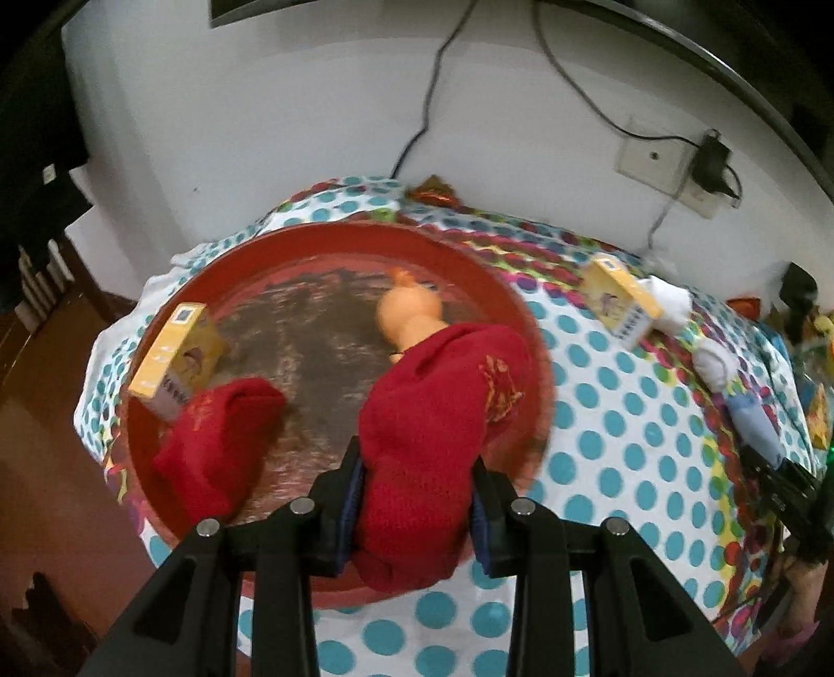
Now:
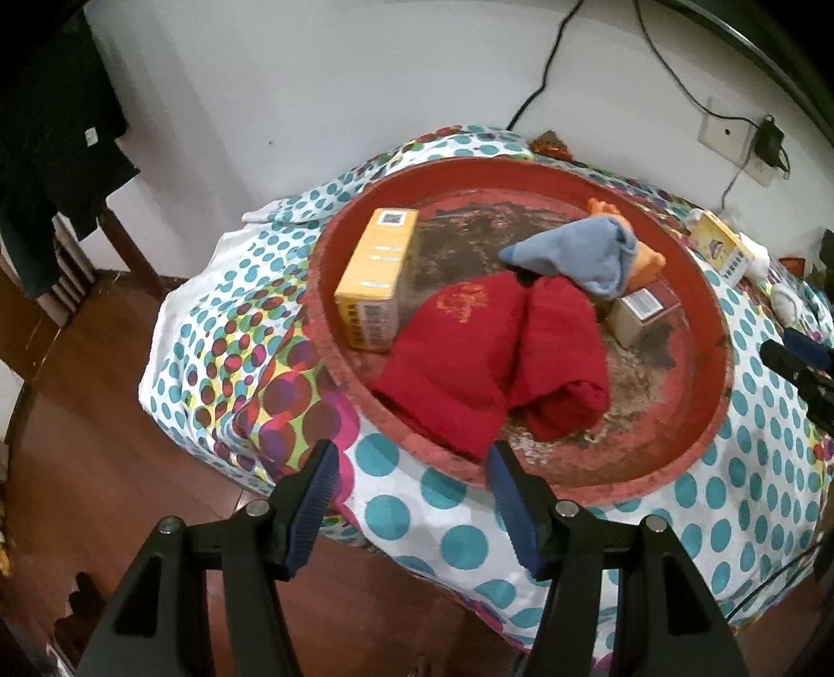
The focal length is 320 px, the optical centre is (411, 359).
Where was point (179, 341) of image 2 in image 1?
[101, 379]
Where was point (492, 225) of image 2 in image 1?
[309, 300]
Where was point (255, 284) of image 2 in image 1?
hidden
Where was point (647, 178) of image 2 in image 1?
[549, 219]
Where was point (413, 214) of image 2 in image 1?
[200, 310]
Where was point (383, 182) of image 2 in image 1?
[216, 262]
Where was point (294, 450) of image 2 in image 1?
[121, 492]
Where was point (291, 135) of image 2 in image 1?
[210, 183]
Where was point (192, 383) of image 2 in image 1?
[105, 418]
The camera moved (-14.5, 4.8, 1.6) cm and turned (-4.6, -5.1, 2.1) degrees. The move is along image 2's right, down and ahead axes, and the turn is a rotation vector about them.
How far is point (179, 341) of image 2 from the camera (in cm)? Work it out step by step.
In image 1: (101, 379)
Lens distortion: too large to triangulate
Depth ≈ 37.3 cm
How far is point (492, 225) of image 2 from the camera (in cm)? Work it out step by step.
In image 1: (309, 300)
Lens distortion: too large to triangulate
Depth ≈ 26.8 cm
